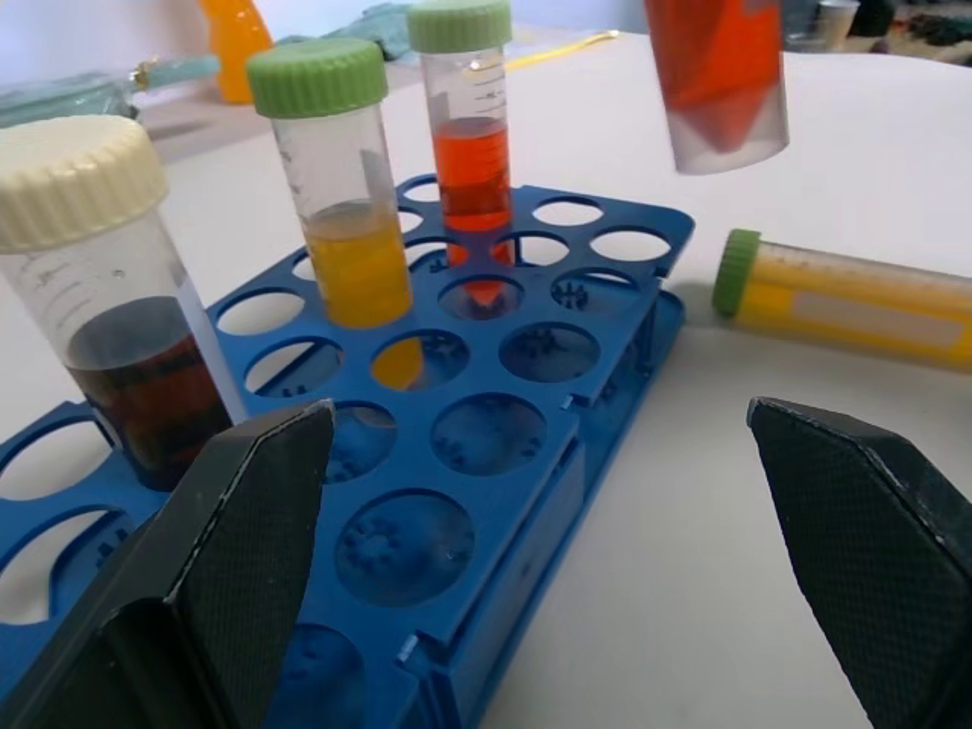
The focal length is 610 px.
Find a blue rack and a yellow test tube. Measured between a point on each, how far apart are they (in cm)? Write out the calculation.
Blue rack: pixel (463, 477), depth ≈ 13.5 cm
Yellow test tube: pixel (778, 289), depth ≈ 23.2 cm
Gap in the image plane ≈ 13.0 cm
Depth gap = 23.2 − 13.5 = 9.7 cm
Total distance = √(gap in the image plane² + depth gap²) = √(13.0² + 9.7²) = 16.2 cm
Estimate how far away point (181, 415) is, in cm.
13.0
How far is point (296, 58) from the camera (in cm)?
14.3
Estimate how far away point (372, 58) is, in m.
0.15
